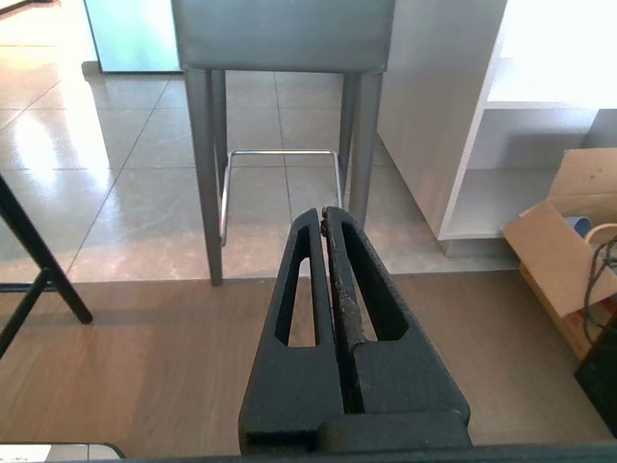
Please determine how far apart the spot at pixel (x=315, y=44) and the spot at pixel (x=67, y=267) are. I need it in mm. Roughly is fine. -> 858 millimetres
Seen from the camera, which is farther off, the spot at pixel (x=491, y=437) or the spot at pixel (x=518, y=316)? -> the spot at pixel (x=518, y=316)
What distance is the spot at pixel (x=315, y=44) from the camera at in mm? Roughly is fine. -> 725 millimetres
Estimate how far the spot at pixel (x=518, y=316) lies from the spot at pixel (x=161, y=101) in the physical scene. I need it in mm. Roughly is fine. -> 1840 millimetres
